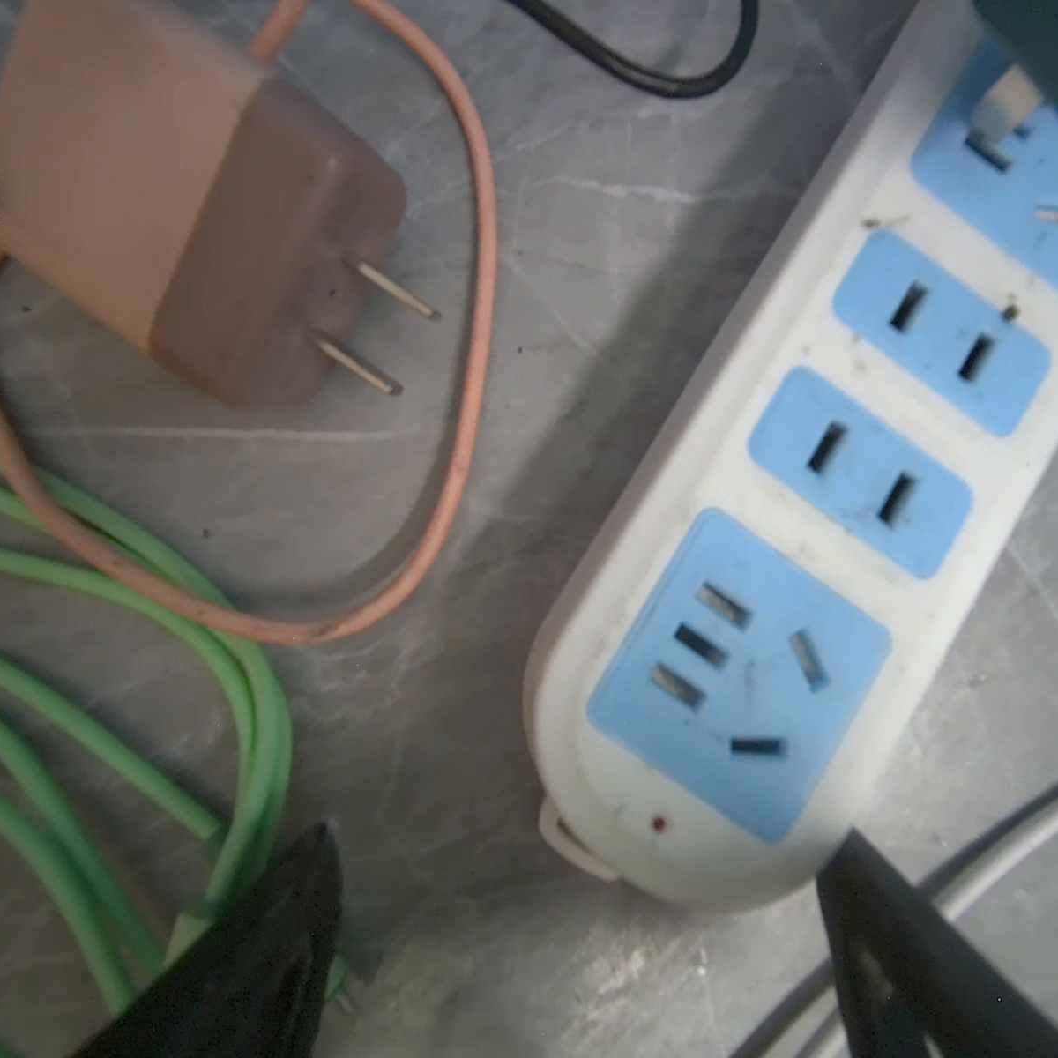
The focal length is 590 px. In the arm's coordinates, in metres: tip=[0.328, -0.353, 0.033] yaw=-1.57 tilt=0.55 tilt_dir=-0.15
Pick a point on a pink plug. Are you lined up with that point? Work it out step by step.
Pink plug: pixel (187, 210)
Spot straight below the gripper: (586, 853)
Offset right in the picture ≈ -0.055 m
Offset up in the picture ≈ 0.088 m
Picture right, in the arm's axes = (cos(yaw), sin(yaw)) = (cos(-1.57), sin(-1.57)) = (0.001, -1.000)
Picture up, in the arm's axes = (-sin(yaw), cos(yaw)) = (1.000, 0.001)
Move = offset right × picture right + offset up × picture up = -0.055 × (0.001, -1.000) + 0.088 × (1.000, 0.001) = (0.088, 0.055) m
Target = tip + move = (0.328, -0.353) + (0.088, 0.055) = (0.416, -0.298) m
Distance to move = √(0.088² + 0.055²) = 0.104 m
Lined up (within 0.02 m)? 0.104 ≥ 0.02, so no
